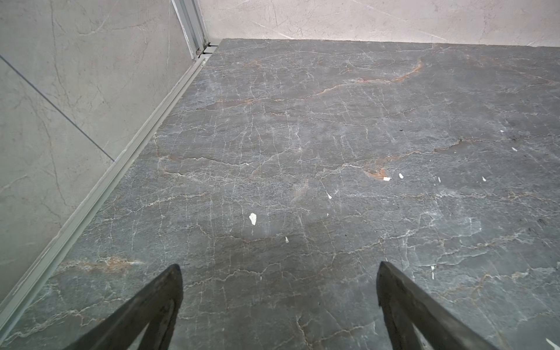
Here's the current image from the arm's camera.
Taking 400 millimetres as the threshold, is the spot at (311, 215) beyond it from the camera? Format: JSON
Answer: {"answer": false}
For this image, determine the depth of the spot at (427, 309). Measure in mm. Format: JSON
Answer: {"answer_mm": 64}
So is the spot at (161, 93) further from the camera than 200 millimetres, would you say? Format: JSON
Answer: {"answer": true}
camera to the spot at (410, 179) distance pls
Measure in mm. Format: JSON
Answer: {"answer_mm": 185}
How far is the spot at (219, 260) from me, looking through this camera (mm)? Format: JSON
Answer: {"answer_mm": 153}
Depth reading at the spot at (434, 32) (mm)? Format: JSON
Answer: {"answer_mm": 357}
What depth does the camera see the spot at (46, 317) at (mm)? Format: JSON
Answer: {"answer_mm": 137}
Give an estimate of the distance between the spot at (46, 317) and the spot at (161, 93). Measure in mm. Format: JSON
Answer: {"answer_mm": 308}
